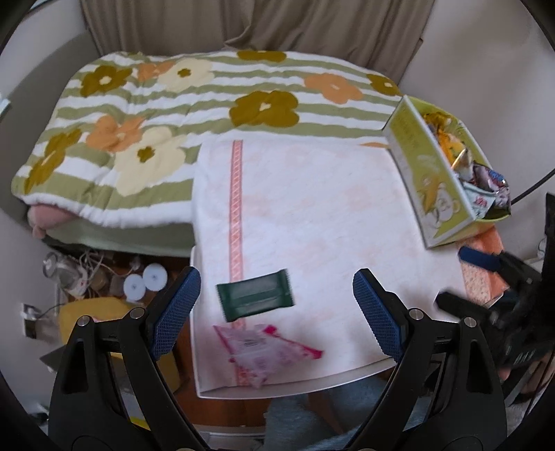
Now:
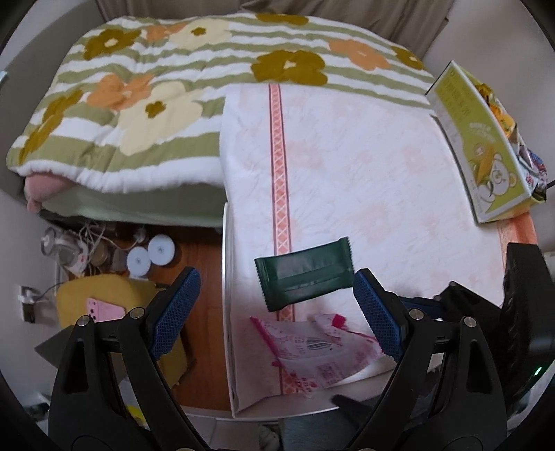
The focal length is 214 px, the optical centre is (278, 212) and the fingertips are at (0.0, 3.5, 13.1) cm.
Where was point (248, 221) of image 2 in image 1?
[211, 258]
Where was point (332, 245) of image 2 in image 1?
[273, 275]
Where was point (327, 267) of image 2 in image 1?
[269, 292]
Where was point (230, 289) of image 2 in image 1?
[198, 306]
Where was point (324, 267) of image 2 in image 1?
[266, 291]
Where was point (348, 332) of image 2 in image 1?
[280, 339]
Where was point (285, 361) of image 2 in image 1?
[239, 359]
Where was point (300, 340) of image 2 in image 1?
[249, 344]
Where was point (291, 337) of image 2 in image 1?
[242, 341]
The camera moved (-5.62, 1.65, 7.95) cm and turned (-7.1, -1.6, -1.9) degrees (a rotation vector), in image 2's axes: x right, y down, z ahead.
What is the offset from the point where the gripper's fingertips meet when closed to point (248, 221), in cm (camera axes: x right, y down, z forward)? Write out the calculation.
Match in image 1: (211, 258)
Lens distortion: too large to triangulate
Depth ≈ 21.6 cm
Right of the camera = (x - centre x) · depth / focal length = (248 - 278) · 21.6 / 214 = -3.0 cm
Down from the camera = (y - centre y) · depth / focal length = (221 - 212) · 21.6 / 214 = 0.9 cm
Offset = (right, down, depth) - fingertips = (-3.0, 0.9, 21.6) - (0.0, 3.5, 13.1) = (-3.0, -2.6, 8.5) cm
Would closing now pinch that exact spot? no
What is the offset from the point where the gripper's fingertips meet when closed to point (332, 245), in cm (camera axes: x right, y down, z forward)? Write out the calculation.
Match in image 1: (273, 275)
Lens distortion: small
Corrected for the turn = (273, 275) rotated by (7.1, 1.6, 1.9) degrees = (277, 247)
Parallax in x = 277 - 332 = -55 px
Pixels from centre = 277 - 278 = -1 px
Depth = (focal length · move right - pixels from centre · move ahead) / parallax = (214 · (-5.62) - (-1) · 7.95) / (-55) = (-1202.68 - (-7.95)) / (-55) = -1194.73 / (-55) = 21.7 cm
Right of the camera ≈ 5.6 cm
Down from the camera ≈ 3.4 cm
Offset = (right, down, depth) - fingertips = (5.6, 3.4, 21.7) - (0.0, 3.5, 13.1) = (5.6, -0.1, 8.6) cm
Would closing now pinch that exact spot? no
